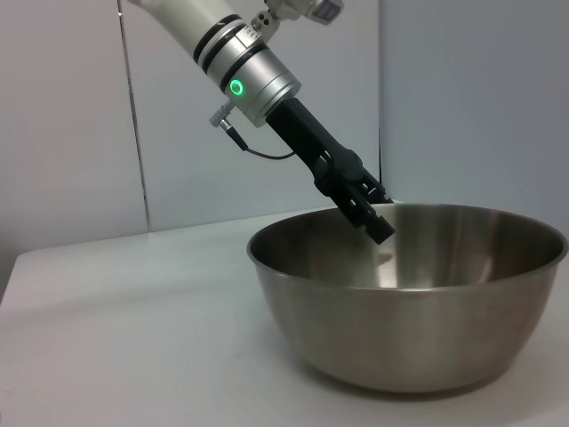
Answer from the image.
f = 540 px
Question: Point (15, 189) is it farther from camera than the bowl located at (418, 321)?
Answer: yes

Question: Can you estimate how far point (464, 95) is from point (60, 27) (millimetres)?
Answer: 556 mm

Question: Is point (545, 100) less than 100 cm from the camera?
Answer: yes

